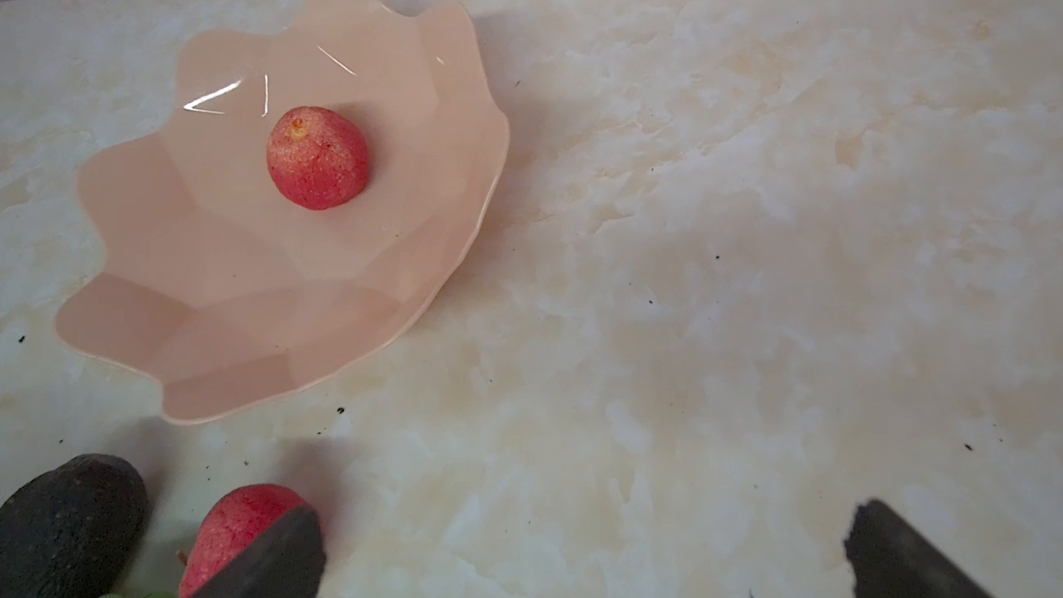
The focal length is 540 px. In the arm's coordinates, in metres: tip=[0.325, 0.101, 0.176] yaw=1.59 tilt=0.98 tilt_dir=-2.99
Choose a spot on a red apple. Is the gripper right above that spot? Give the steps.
Red apple: at (316, 147)
Where the gripper would land: (649, 536)
Error right in the picture: about -0.171 m
Error up in the picture: about 0.183 m
Picture right, in the arm's axes = (cos(yaw), sin(yaw)) = (cos(1.59), sin(1.59)) = (-0.019, 1.000)
Picture up, in the arm's axes = (-sin(yaw), cos(yaw)) = (-1.000, -0.019)
Move = error right * picture right + error up * picture up = -0.171 * (-0.019, 1.000) + 0.183 * (-1.000, -0.019) = (-0.180, -0.174) m
Target = tip + move = (0.325, 0.101) + (-0.180, -0.174) = (0.145, -0.073) m
Distance to move = sqrt((-0.180)^2 + (-0.174)^2) = 0.250 m
Lined up (within 0.02 m)? 0.250 >= 0.02, so no
